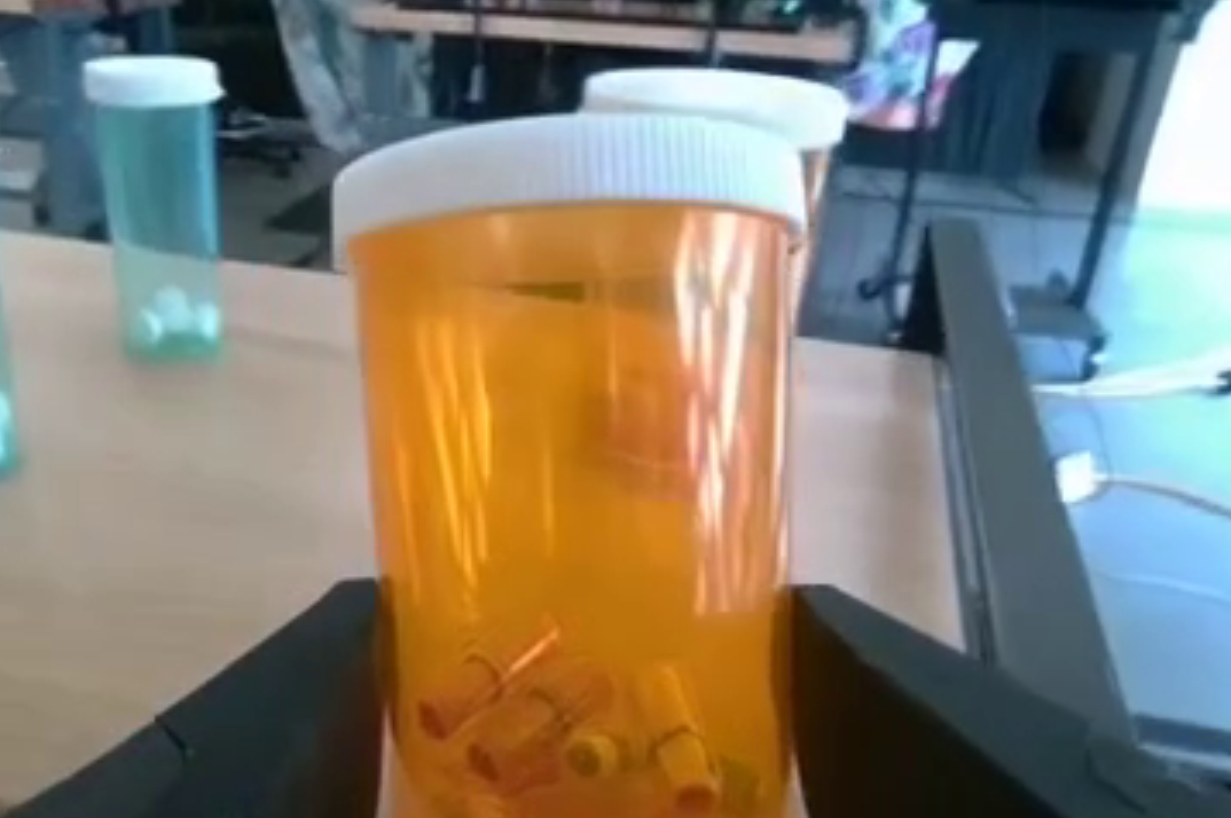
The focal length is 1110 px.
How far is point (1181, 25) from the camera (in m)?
2.794
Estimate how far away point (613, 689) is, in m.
0.093
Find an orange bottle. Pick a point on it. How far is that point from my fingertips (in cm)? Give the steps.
Where the fingertips would meet: at (588, 643), depth ≈ 10.9 cm
Orange bottle: at (565, 242), depth ≈ 8.9 cm
Ahead = object depth - fingertip depth = 8.9 - 10.9 = -2.0 cm
Right of the fingertips ≈ -0.4 cm
Down from the fingertips ≈ -3.6 cm
Distance = √(ahead² + right² + down²) = √((-2.0)² + (-0.4)² + (-3.6)²) = 4.1 cm
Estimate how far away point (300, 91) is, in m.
4.471
